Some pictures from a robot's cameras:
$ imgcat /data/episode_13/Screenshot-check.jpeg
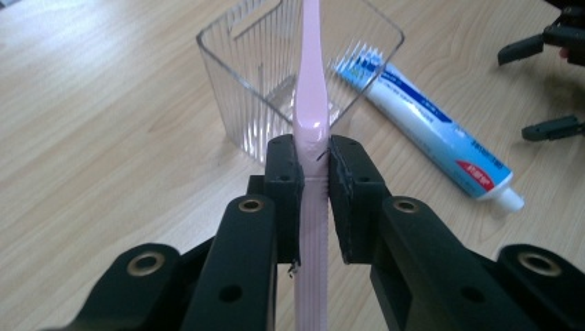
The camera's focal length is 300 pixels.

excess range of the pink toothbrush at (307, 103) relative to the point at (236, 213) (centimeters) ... 2.9
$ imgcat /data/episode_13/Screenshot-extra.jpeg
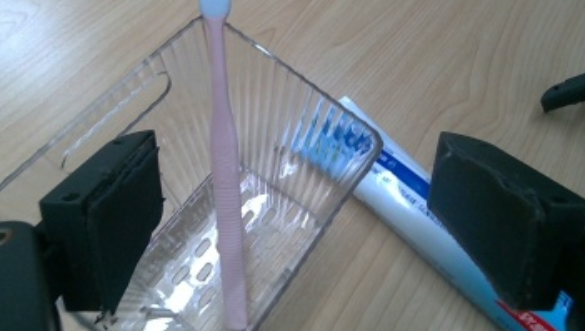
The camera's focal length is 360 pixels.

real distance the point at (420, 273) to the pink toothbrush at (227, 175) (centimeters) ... 13.8
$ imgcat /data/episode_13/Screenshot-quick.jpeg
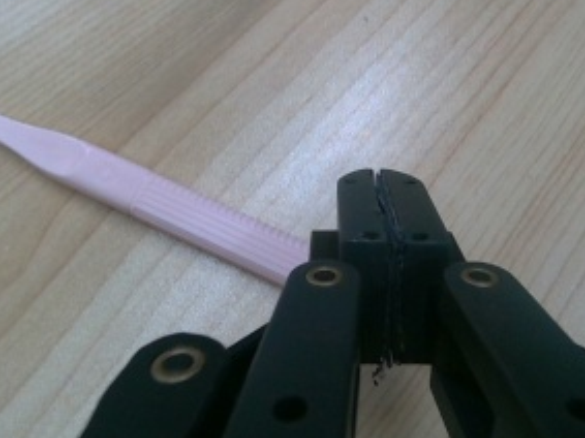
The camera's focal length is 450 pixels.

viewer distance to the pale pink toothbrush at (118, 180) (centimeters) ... 12.5
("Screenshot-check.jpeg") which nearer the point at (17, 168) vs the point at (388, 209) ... point at (388, 209)
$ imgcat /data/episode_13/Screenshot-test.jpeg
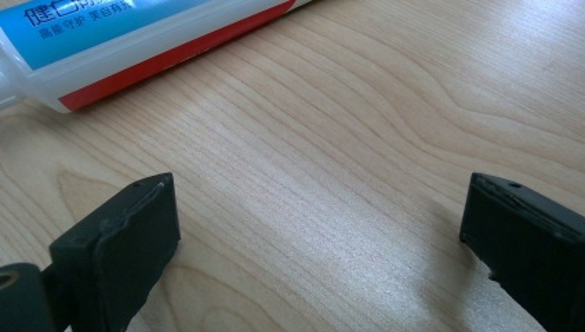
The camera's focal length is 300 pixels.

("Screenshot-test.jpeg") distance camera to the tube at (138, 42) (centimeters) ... 11.1
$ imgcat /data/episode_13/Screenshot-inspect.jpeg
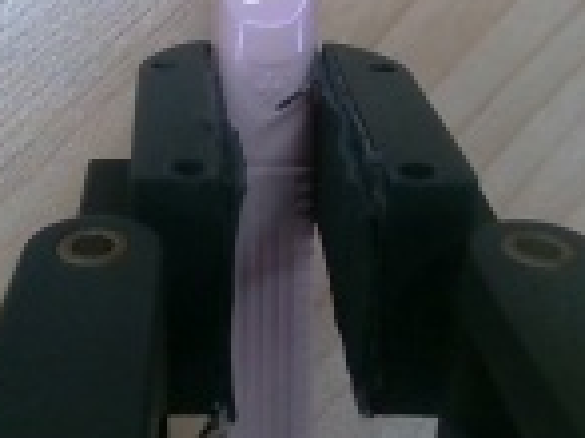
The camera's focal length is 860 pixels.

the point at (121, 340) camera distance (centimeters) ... 6.5
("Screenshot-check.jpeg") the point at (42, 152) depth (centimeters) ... 25.0
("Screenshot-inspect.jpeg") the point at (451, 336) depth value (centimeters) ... 8.6
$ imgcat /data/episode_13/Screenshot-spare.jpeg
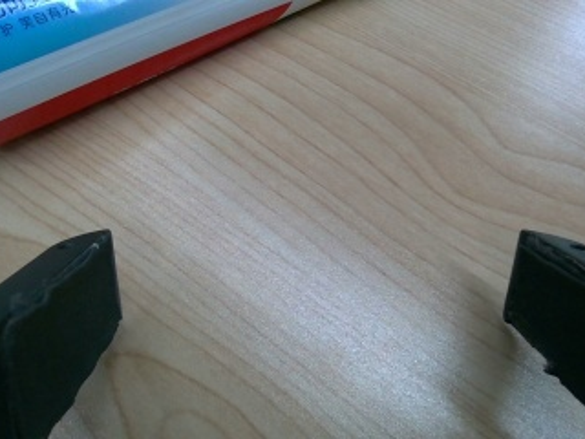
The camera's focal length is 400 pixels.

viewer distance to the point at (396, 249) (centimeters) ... 11.0
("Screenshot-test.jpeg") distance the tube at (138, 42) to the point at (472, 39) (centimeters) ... 14.8
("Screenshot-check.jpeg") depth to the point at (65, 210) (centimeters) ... 23.5
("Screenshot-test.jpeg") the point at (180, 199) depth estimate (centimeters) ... 10.6
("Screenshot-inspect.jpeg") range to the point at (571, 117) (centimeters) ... 14.0
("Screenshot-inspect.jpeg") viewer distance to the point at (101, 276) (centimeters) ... 7.2
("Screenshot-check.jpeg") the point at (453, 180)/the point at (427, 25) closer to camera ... point at (453, 180)
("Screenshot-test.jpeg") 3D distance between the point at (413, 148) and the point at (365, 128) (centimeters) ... 2.0
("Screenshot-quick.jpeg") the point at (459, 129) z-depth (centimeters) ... 12.8
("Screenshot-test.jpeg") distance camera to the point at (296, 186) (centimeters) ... 10.8
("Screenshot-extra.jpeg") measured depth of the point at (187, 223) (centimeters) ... 22.0
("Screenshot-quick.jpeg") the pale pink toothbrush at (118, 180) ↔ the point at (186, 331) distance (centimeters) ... 4.5
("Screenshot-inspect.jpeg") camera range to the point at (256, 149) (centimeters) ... 10.2
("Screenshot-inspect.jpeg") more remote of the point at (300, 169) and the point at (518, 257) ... point at (300, 169)
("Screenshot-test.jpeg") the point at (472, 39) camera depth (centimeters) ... 14.2
